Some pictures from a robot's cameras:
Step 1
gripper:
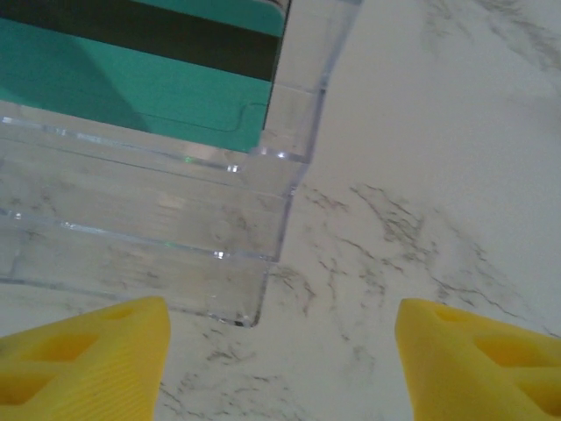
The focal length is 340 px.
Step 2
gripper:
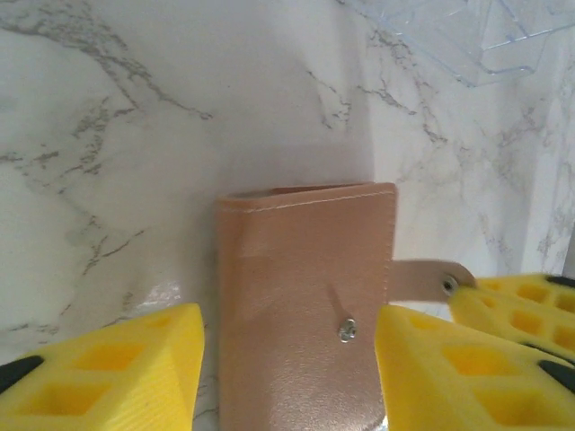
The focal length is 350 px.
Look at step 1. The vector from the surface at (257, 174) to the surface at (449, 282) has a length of 10.2 centimeters.
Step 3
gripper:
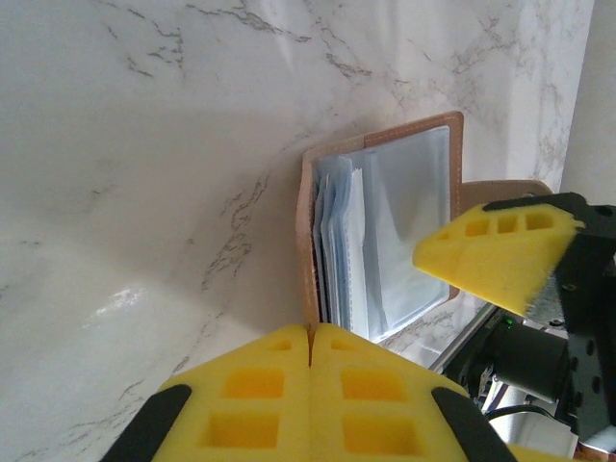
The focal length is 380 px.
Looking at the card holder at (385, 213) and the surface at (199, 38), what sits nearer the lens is the surface at (199, 38).
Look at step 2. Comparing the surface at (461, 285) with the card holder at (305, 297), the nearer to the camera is the card holder at (305, 297).
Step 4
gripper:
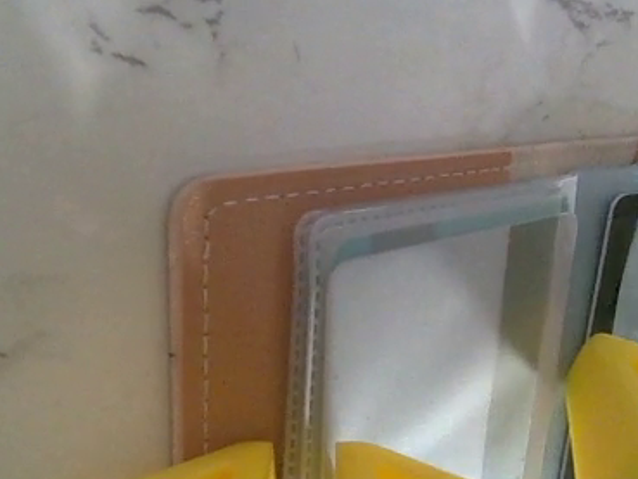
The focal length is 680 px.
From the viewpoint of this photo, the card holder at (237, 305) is 8.3 centimeters away.
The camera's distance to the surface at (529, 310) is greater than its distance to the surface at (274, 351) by 3.6 centimeters.
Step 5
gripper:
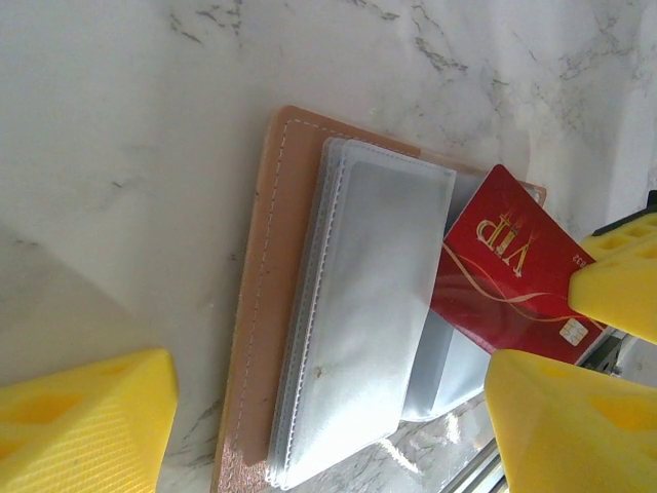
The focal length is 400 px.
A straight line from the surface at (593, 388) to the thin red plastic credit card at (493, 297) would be 7.4 centimeters long.
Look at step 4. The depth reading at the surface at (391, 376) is 10.5 centimeters.
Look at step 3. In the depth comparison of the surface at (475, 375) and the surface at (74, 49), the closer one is the surface at (74, 49).
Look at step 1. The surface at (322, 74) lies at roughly 16.0 centimeters from the camera.
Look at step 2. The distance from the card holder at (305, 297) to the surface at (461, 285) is 8.1 centimeters.
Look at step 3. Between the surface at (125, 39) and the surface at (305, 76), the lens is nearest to the surface at (125, 39).
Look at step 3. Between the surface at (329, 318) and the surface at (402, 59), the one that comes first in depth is the surface at (329, 318).
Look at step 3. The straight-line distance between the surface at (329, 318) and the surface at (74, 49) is 9.9 centimeters.
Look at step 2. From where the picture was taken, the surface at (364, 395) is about 14.0 centimeters away.
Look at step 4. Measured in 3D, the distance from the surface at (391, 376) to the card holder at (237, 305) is 3.3 centimeters.
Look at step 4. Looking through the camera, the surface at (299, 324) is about 8.9 centimeters away.
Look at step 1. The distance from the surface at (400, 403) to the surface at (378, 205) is 8.9 centimeters.
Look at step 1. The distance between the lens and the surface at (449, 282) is 15.9 centimeters.
